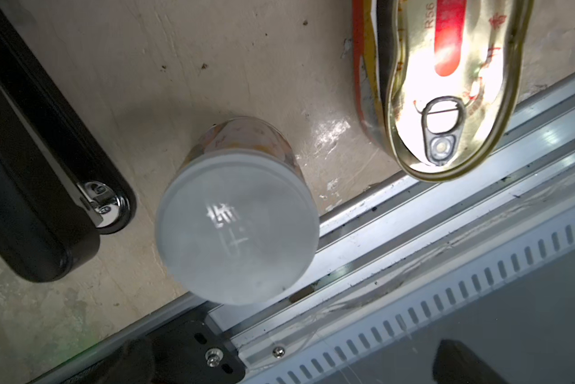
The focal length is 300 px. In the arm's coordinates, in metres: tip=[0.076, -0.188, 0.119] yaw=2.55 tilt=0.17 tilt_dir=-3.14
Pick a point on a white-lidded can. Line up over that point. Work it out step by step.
White-lidded can: pixel (237, 223)
Where the gripper would land: (286, 279)
Offset right in the picture ≈ -0.019 m
Offset up in the picture ≈ 0.026 m
Picture right, in the arm's axes = (cos(yaw), sin(yaw)) = (cos(2.55), sin(2.55)) = (-0.830, 0.558)
Picture up, in the arm's axes = (-sin(yaw), cos(yaw)) = (-0.558, -0.830)
Move = offset right · picture right + offset up · picture up = -0.019 · (-0.830, 0.558) + 0.026 · (-0.558, -0.830) = (0.001, -0.032) m
New position = tip + move = (0.076, -0.188) + (0.001, -0.032) = (0.077, -0.220) m
Length of the move = √(0.001² + (-0.032)²) = 0.032 m
Lined up before moving (within 0.02 m)? 0.032 ≥ 0.02, so no
